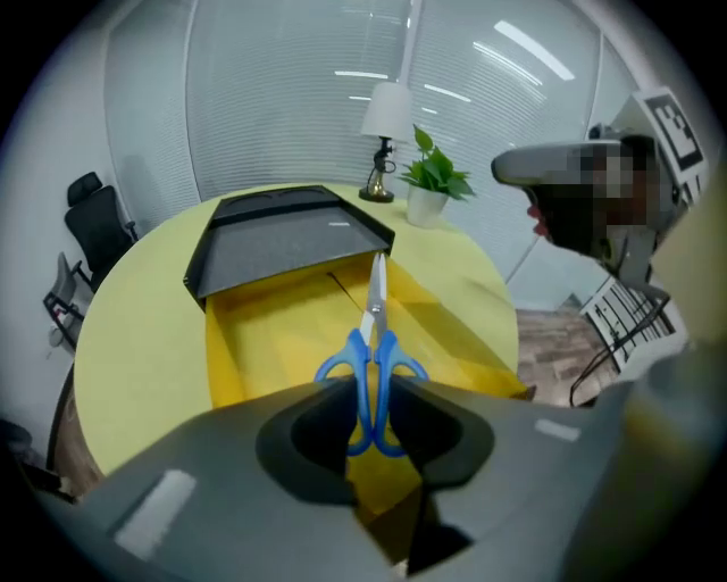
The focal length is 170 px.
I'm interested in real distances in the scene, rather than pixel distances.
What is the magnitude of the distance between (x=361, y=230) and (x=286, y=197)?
0.524 ft

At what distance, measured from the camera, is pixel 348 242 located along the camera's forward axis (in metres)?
0.19

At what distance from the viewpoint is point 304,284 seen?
0.685 feet

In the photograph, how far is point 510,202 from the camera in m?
0.73

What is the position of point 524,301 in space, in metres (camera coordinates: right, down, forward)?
(1.489, 0.103, 1.274)

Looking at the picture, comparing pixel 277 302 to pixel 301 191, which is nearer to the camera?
pixel 277 302

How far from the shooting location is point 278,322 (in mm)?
173

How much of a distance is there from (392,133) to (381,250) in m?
0.46

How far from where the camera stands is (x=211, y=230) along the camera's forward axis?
175 millimetres

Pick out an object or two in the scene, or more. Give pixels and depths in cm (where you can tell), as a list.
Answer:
- scissors [374, 354]
- yellow drawer [262, 342]: 15.4 cm

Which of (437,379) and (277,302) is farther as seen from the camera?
(277,302)

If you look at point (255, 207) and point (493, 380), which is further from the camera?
point (255, 207)

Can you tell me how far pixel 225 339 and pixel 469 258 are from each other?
0.43 metres

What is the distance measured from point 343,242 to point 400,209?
405 mm

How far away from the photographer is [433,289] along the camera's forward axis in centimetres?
25.1

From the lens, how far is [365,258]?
19.9 cm

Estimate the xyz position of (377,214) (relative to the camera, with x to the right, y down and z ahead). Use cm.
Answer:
(3.2, -21.5, 45.4)

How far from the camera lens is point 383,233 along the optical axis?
0.642 feet
